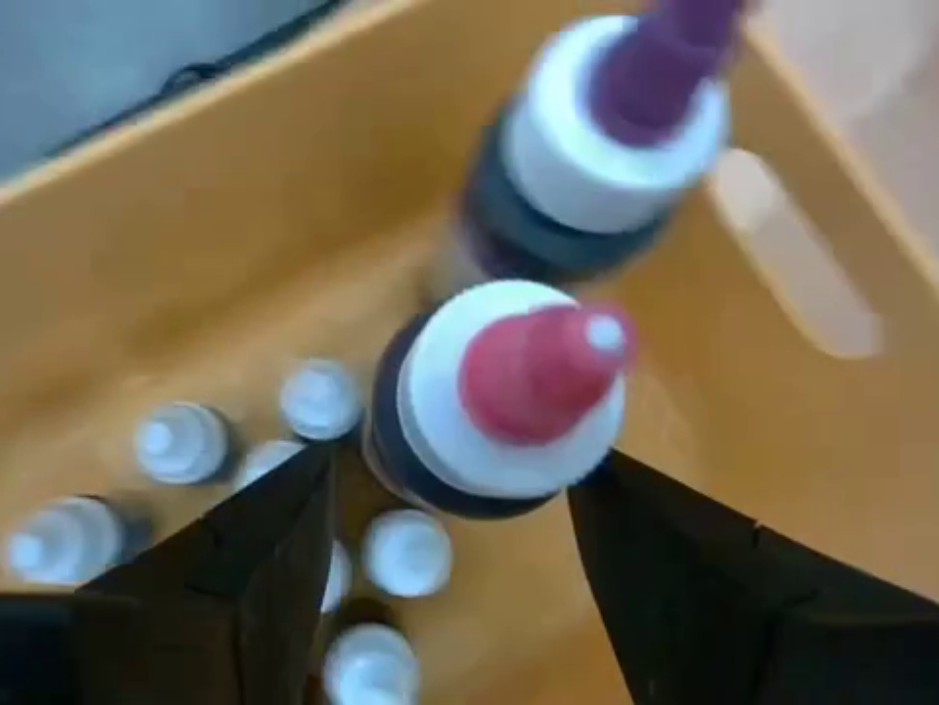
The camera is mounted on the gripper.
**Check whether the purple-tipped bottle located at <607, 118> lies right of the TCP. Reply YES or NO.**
YES

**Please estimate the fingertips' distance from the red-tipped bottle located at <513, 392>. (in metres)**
0.046 m, roughly.

